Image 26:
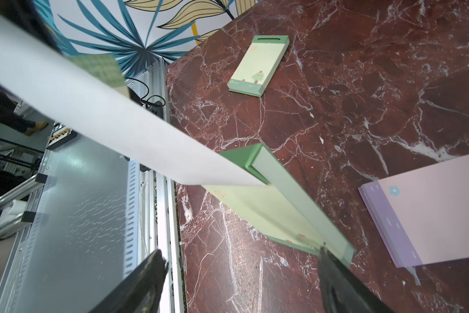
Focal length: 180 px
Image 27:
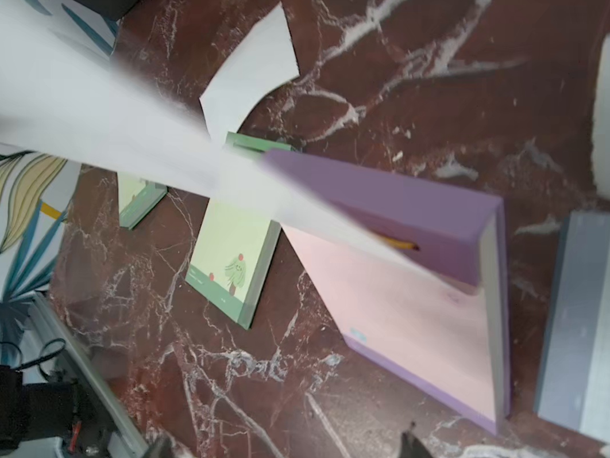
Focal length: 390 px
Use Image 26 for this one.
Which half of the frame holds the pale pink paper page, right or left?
Right.
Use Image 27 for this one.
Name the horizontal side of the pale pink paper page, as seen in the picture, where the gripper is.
Left.
